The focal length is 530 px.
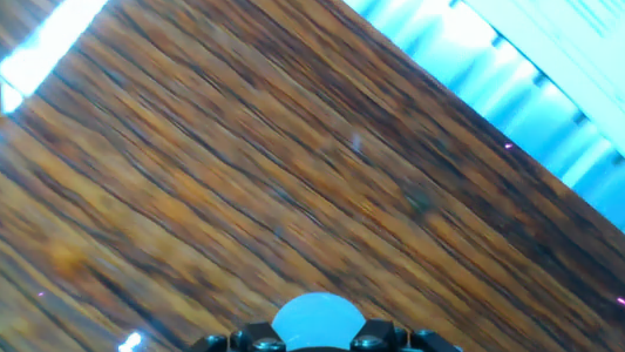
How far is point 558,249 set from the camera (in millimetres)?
396

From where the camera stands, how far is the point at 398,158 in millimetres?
397

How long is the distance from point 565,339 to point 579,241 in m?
0.076

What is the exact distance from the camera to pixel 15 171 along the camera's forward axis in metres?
0.403

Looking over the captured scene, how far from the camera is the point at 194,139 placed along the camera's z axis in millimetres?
400

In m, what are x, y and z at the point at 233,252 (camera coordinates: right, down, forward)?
(-0.059, 0.058, 0.401)

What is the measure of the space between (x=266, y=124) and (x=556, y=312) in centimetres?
26.1

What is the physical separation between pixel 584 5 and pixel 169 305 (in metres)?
0.383

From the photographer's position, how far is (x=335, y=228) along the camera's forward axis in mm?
399

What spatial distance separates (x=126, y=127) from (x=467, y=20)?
0.267 meters

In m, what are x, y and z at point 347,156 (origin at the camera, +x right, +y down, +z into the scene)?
(0.027, -0.015, 0.398)

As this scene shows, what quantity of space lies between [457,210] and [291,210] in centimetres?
12.6

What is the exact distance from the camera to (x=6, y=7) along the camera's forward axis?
15.80 inches

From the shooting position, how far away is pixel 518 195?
39.6cm

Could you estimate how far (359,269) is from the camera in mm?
400

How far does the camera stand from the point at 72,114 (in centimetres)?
40.2

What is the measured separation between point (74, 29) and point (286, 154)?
18.1 cm

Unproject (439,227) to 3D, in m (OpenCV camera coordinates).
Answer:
(0.096, 0.039, 0.398)
